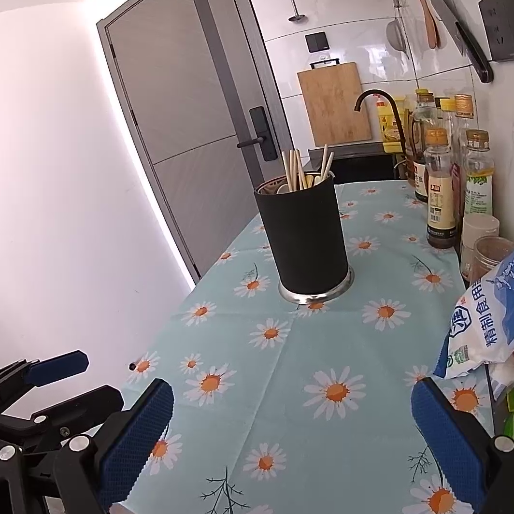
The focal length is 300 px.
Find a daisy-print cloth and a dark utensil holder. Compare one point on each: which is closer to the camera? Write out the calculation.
Daisy-print cloth: at (292, 462), depth ≈ 24.9 cm
Dark utensil holder: at (303, 224), depth ≈ 36.7 cm
Comparison: 24.9 < 36.7
Closer: daisy-print cloth
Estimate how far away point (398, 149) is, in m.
1.04
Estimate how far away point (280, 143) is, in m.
1.27
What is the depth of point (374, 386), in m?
0.29
